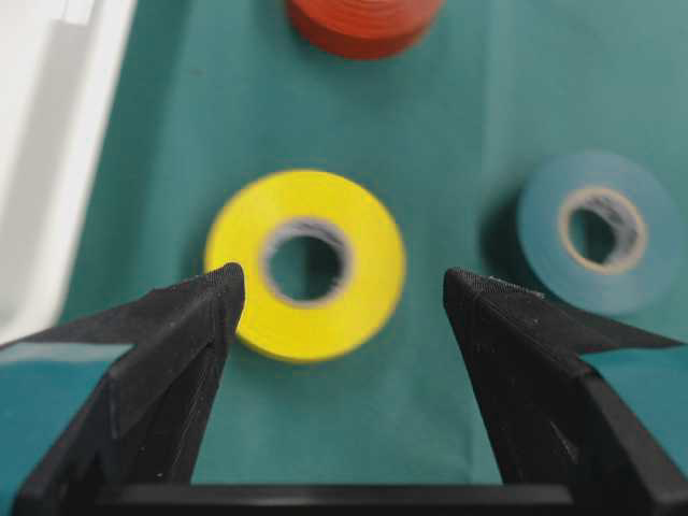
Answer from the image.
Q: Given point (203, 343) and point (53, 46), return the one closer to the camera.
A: Point (203, 343)
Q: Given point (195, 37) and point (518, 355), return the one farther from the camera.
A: Point (195, 37)
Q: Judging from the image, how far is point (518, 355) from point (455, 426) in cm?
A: 15.3 centimetres
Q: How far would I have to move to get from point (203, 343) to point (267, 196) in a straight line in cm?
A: 13.0 centimetres
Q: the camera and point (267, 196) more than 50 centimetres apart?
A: No
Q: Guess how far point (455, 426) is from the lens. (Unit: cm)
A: 26.6 centimetres
